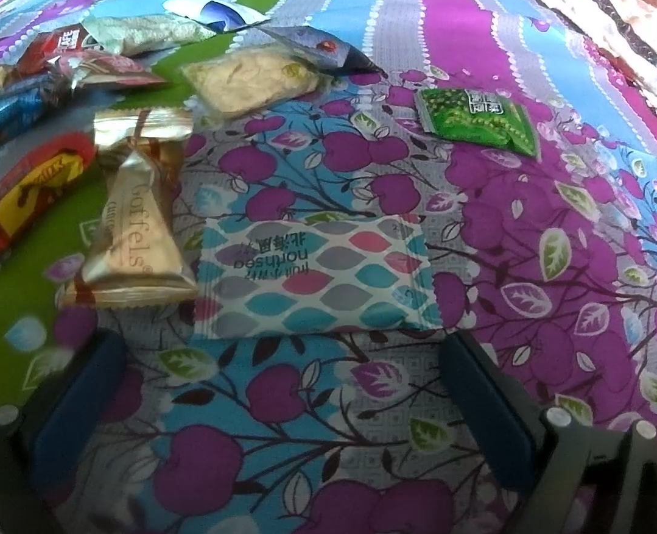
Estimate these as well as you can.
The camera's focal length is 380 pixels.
Input: Estimate how far the surface at x=277, y=381 lies from the surface at x=488, y=24 in the physical scene.
a) 35 cm
b) 70 cm
c) 18 cm
Output: a
Input: Between the surface at x=488, y=24 and the surface at x=426, y=280, which is at greater depth?
a) the surface at x=488, y=24
b) the surface at x=426, y=280
Output: a
Input: Is the distance from the camera to the surface at x=578, y=123 greater than the distance to the surface at x=379, y=314?
a) Yes
b) No
Output: a
Input: Is the camera closer to the surface at x=277, y=381 than to the surface at x=522, y=275?
a) Yes
b) No
Output: a
Input: How far is the surface at x=360, y=475 from me, looking through this camera?
a) 9 cm
b) 4 cm
Output: a
